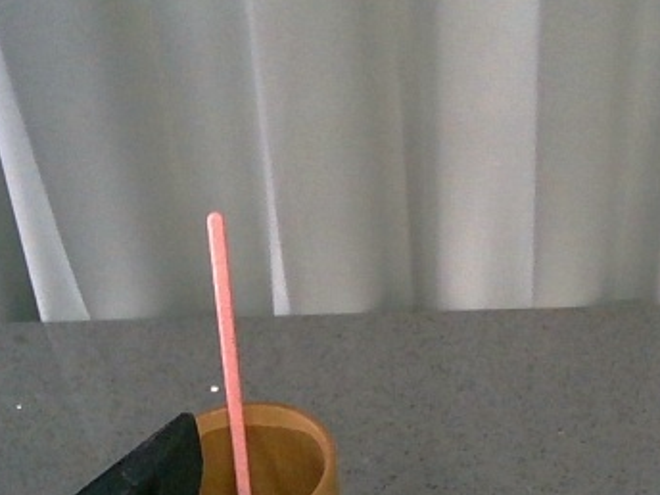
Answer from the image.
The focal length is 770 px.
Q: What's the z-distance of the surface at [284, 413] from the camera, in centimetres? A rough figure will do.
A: 36 centimetres
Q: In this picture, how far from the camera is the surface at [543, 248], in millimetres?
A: 614 millimetres
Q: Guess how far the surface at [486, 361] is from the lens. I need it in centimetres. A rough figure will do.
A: 58 centimetres
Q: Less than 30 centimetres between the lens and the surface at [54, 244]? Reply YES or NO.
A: NO
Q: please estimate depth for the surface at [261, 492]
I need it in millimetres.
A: 375 millimetres
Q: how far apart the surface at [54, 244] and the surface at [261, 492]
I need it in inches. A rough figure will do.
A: 14 inches
